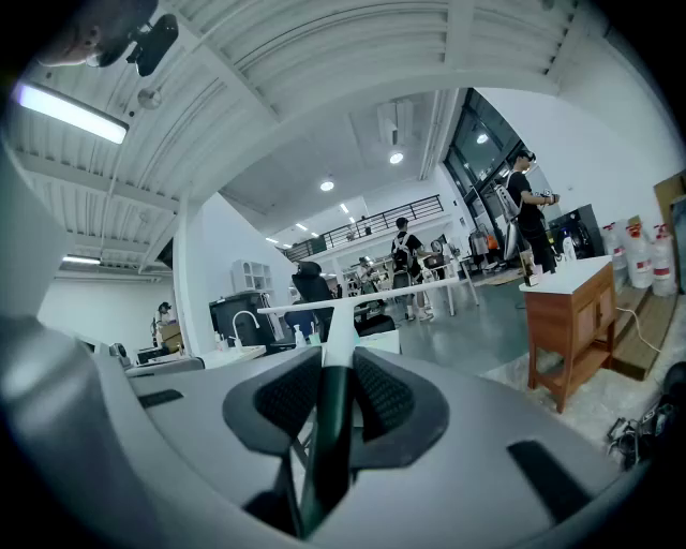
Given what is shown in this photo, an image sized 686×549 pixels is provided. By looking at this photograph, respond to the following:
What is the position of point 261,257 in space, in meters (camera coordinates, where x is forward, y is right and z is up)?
(3.773, -2.013, 0.307)

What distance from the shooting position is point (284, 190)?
5.524 meters

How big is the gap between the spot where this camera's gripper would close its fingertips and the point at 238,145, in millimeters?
1921

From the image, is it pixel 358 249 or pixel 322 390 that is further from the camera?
pixel 358 249

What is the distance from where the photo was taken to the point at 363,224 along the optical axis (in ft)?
20.508

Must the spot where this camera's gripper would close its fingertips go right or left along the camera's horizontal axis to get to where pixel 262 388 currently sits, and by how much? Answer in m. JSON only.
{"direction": "left", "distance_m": 0.025}

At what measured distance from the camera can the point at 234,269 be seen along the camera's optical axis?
9.327 feet

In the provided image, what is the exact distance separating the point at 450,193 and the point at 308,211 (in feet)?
18.184

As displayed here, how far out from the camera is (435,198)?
5.607m

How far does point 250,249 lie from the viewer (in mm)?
3506

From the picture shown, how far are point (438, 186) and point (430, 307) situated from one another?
16.665 feet

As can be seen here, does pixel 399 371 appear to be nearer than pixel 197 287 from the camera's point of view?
Yes

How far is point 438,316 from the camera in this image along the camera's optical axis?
86.53 inches

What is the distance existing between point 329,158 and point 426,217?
4.066 metres

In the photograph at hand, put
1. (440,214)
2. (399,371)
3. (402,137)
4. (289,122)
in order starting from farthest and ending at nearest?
(440,214) > (402,137) > (289,122) > (399,371)

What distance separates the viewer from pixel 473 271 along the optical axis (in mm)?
4555

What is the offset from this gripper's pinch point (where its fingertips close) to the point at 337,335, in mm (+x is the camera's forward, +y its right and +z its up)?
(8, 3, 5)

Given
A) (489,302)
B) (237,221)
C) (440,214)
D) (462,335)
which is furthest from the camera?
(440,214)

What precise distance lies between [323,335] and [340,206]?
6.409m

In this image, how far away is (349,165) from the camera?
506.8 centimetres

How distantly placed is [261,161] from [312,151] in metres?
1.585

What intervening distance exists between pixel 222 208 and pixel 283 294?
99.04 inches

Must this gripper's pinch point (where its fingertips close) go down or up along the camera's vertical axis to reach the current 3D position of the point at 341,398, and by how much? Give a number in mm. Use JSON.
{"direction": "down", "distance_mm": 24}

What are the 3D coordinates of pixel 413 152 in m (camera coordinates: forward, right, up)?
(4.717, 2.529, 4.166)

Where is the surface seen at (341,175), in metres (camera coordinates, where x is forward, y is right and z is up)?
(5.445, -0.017, 3.492)

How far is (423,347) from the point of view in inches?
58.68
